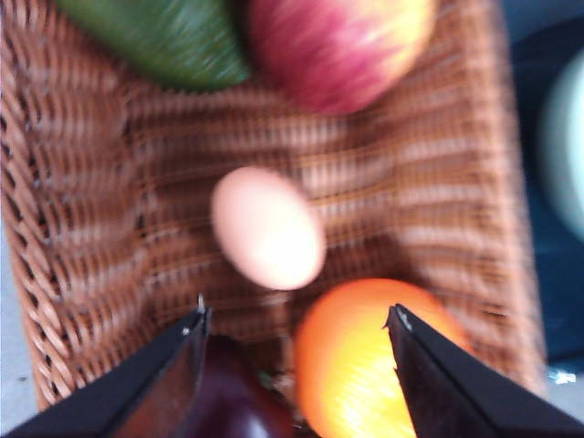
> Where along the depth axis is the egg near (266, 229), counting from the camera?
17.1 cm, roughly.
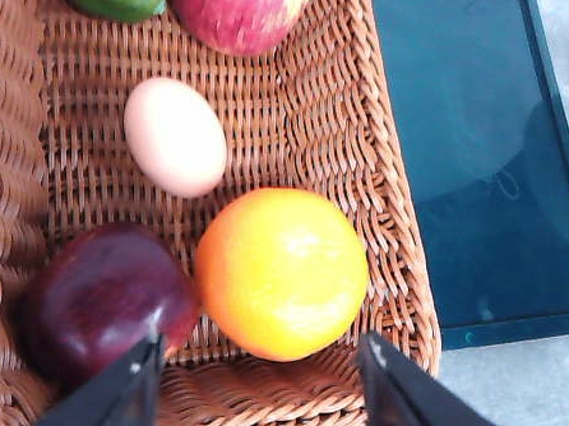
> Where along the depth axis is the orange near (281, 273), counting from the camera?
23.9 cm, roughly.
